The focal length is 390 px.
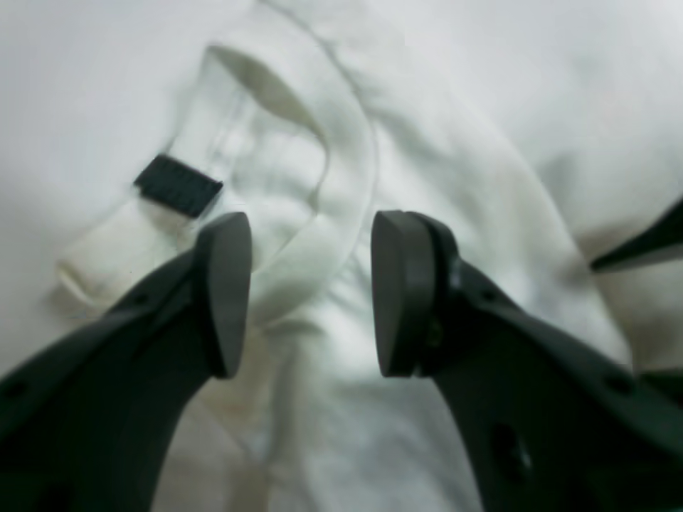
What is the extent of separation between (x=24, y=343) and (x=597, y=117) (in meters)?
0.350

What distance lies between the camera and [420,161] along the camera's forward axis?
19.8 cm

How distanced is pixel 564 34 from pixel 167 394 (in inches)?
8.94

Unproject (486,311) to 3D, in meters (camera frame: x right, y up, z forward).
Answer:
(0.028, -0.011, 0.077)

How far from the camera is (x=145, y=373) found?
72mm

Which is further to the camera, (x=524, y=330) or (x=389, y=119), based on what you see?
(x=389, y=119)

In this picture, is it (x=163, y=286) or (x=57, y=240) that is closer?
(x=163, y=286)

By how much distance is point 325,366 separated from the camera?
200mm

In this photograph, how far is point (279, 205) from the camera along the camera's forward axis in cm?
20.5

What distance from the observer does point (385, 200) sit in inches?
7.89

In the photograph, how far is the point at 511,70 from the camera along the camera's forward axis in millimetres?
194

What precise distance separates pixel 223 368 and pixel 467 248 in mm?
141

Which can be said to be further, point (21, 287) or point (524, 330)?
point (21, 287)

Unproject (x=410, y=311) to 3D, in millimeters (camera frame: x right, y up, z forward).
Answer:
(15, -12, 85)

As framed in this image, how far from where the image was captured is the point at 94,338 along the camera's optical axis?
0.212ft

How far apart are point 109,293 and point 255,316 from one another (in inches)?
3.55

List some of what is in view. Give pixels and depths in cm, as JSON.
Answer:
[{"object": "black tag", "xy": [179, 185], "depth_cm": 21.0}, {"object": "ribbed collar", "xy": [350, 163], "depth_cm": 19.9}]

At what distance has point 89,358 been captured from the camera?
0.060 metres
